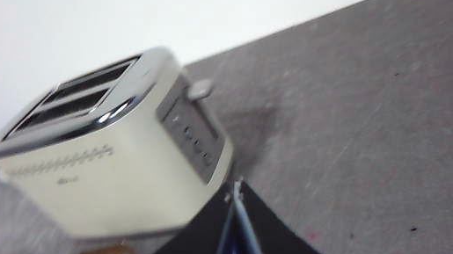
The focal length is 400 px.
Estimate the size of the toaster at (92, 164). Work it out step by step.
True size ≈ 24.7 cm
Endpoints: (22, 192), (216, 118)
Size in pixels = sqrt((216 - 22)^2 + (192 - 118)^2) = 208 px
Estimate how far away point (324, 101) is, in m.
0.541
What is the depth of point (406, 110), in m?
0.452
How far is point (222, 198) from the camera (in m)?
0.114
